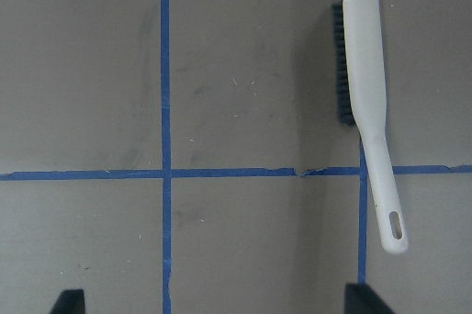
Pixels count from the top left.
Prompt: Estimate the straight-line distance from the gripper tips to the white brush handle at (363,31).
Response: The gap is 389 mm.

